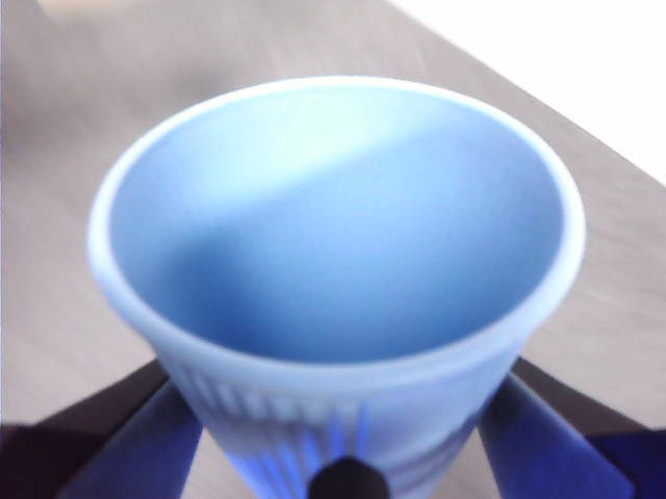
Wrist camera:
From the viewpoint of this photo, the surface at (127, 230) is 7.9 cm away.
Measured from the camera, the closer of the surface at (521, 398) and the surface at (593, 234) is the surface at (521, 398).
The surface at (142, 46) has a depth from the camera of 40.8 cm.
